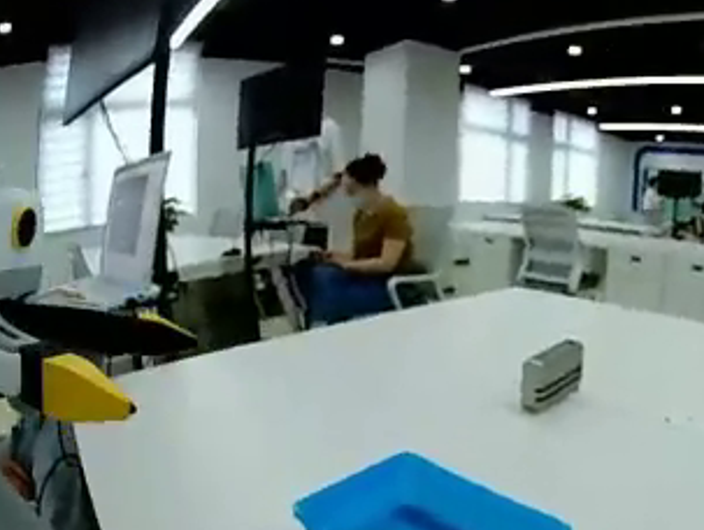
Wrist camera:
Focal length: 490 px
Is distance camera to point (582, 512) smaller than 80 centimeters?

yes

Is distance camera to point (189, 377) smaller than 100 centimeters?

yes

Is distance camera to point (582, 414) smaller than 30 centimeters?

no

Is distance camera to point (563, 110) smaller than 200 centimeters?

no

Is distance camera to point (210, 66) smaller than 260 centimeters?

no

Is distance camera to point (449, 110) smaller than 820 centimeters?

yes

